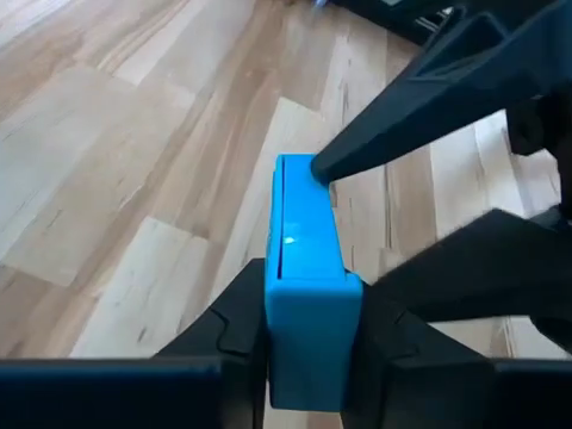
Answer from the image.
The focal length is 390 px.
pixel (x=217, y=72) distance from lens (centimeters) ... 28
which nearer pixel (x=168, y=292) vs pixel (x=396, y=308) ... pixel (x=396, y=308)
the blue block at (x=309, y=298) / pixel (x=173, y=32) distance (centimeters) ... 28
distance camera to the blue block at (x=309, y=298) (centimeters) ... 7
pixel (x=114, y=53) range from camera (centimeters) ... 25
